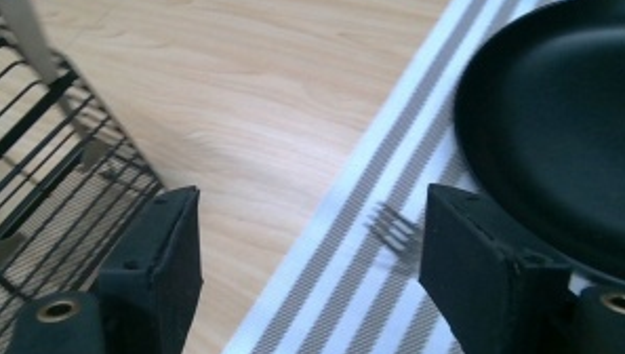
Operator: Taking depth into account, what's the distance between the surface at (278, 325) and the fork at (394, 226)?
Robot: Around 9.0 cm
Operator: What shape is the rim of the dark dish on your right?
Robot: The rim of the dish is rounded.
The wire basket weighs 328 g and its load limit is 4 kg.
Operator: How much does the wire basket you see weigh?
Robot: 328 g
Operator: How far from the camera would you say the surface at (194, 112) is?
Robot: Around 36.6 cm
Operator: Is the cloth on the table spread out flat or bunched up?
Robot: The cloth is spread out flat.
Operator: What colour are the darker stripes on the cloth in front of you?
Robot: The darker stripes are grey.
